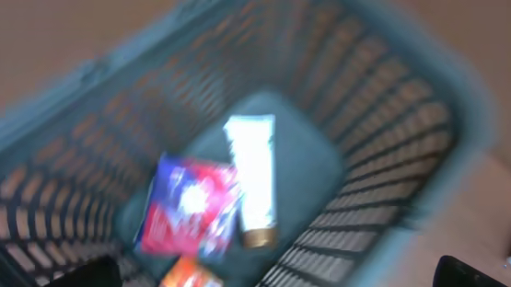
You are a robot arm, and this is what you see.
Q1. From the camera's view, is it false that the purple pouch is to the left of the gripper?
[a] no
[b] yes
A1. a

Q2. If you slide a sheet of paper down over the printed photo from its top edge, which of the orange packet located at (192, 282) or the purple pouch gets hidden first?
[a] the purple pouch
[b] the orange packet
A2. a

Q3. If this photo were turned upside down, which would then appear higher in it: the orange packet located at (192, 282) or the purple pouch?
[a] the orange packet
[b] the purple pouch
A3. a

